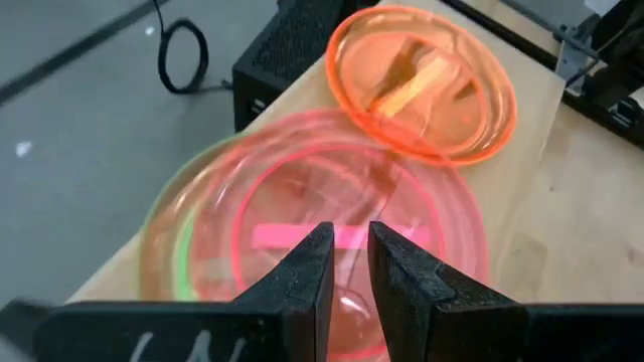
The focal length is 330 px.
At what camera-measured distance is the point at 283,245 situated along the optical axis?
0.182 meters

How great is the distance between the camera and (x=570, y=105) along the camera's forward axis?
0.528 m

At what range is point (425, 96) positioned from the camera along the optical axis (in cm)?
25.1

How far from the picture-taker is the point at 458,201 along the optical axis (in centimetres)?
22.4

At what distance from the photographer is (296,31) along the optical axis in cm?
84.6

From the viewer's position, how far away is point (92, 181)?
1.125 meters

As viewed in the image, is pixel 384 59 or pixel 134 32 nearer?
pixel 384 59

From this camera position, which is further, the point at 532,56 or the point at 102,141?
the point at 102,141

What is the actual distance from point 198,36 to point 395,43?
4.462ft

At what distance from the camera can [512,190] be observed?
0.782 feet

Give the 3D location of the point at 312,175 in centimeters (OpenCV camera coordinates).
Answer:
(-0.8, -0.6, 20.3)

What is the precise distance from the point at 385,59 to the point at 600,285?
39.2cm

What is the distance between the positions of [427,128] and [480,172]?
0.052m

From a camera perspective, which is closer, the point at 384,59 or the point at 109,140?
the point at 384,59

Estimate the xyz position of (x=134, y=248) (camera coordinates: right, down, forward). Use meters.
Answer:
(-0.099, 0.033, 0.167)

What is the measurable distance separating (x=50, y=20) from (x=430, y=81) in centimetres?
175.4

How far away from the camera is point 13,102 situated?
1183mm
